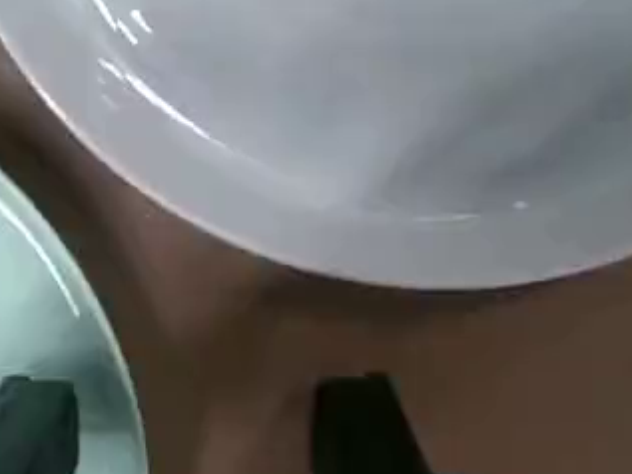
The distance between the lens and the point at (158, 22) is 14.7 cm.
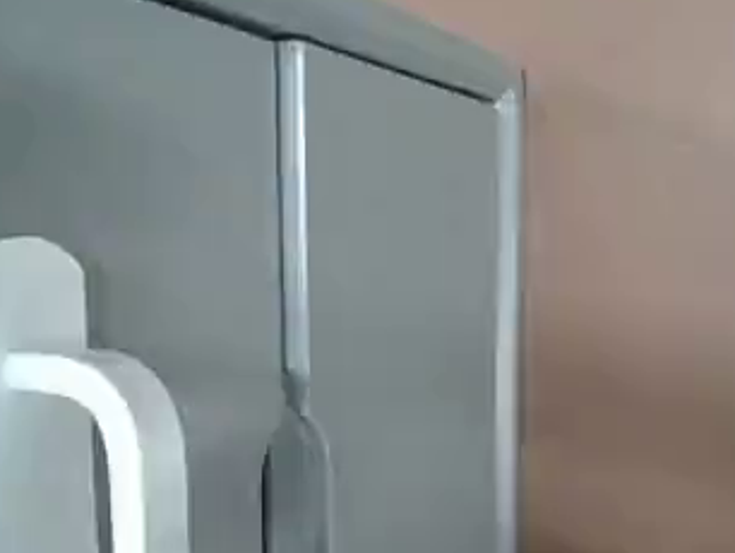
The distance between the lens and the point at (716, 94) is 35.5 cm.
